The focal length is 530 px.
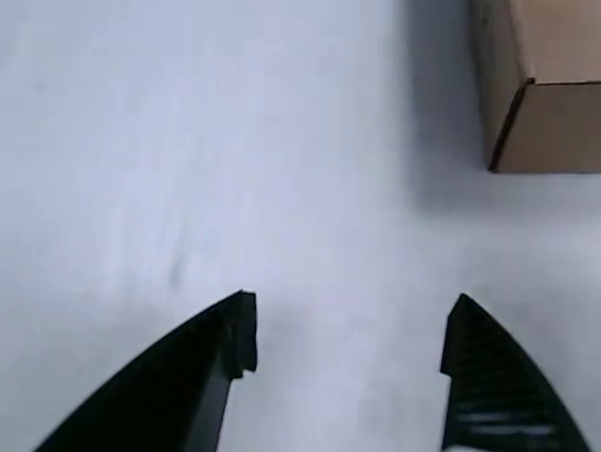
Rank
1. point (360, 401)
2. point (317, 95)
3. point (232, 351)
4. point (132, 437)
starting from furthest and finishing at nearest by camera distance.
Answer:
point (317, 95) → point (360, 401) → point (232, 351) → point (132, 437)

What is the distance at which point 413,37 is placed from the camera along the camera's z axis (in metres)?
0.284

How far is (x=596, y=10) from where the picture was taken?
27.8cm

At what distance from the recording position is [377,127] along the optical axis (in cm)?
25.3

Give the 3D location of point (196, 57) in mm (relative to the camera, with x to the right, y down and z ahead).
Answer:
(-57, -92, 292)

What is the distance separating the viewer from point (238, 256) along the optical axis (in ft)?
0.728

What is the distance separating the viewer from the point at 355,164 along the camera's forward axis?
0.794ft

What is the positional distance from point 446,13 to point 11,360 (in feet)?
0.876

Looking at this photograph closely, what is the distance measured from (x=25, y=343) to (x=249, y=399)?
0.312 feet

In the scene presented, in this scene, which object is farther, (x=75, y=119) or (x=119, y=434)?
(x=75, y=119)

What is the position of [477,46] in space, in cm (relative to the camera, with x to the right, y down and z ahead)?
(8.5, -8.6, 26.2)

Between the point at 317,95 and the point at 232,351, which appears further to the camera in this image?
the point at 317,95

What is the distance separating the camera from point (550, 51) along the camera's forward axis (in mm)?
266

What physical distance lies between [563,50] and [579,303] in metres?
0.135

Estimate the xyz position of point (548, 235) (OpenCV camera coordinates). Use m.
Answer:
(0.096, 0.004, 0.213)

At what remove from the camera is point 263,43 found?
0.961 feet

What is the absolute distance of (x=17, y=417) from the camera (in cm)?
19.5

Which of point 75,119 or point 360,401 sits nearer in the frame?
point 360,401

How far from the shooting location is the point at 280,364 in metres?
0.196

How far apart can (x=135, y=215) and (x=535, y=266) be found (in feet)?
0.549

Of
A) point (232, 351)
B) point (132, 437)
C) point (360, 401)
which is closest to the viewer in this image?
point (132, 437)

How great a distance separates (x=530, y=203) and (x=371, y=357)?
9.3 centimetres

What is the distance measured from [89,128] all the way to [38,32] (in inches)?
3.71
